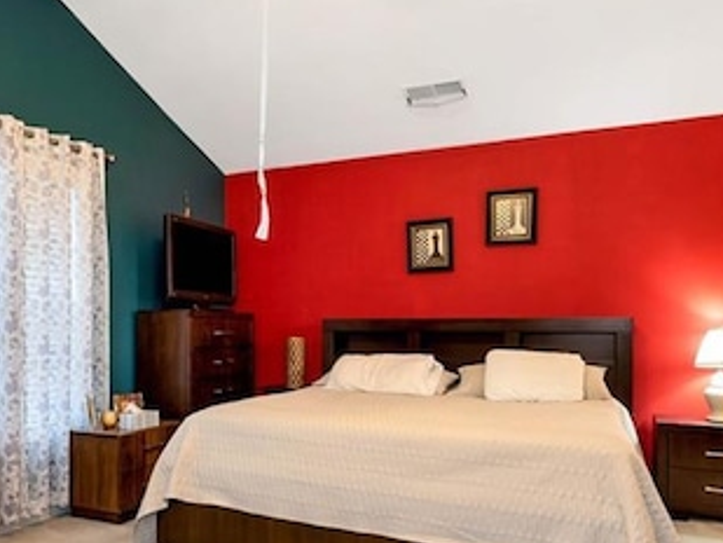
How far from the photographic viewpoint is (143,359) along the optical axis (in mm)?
4439

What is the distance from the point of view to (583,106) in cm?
466

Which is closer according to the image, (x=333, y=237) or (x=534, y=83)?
(x=534, y=83)

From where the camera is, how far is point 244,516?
2.90m

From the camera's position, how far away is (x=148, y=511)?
9.71ft

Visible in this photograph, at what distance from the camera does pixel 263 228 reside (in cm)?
265

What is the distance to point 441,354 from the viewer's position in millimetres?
4929

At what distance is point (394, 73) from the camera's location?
14.6 feet

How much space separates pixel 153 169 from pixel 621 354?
11.1 feet

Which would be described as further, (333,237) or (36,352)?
(333,237)

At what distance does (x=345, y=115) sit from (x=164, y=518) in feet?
9.94

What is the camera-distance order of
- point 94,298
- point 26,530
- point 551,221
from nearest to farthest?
point 26,530
point 94,298
point 551,221

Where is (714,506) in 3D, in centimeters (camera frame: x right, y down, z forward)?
(194, 134, 405)

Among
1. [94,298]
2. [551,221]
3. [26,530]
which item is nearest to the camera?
[26,530]

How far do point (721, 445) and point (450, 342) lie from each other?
5.52 ft

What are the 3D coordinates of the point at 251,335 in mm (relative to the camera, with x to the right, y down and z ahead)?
(-878, 508, 5128)

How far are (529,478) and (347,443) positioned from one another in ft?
2.36

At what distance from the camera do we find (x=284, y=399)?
3.72 meters

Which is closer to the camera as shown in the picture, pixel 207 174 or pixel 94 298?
pixel 94 298

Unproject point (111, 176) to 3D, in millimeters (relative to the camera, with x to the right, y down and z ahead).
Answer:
(-1684, -629, 4323)

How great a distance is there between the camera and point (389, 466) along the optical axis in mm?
2715

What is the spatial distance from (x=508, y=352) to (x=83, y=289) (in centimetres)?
264

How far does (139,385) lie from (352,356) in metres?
1.49
